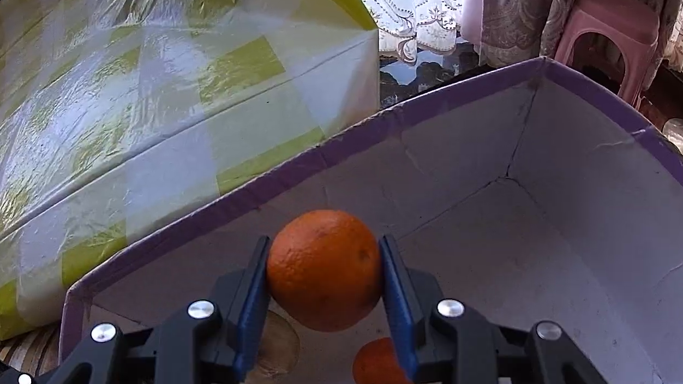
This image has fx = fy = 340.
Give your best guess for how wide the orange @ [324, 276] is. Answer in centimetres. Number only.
3.6
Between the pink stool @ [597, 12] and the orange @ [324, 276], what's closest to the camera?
orange
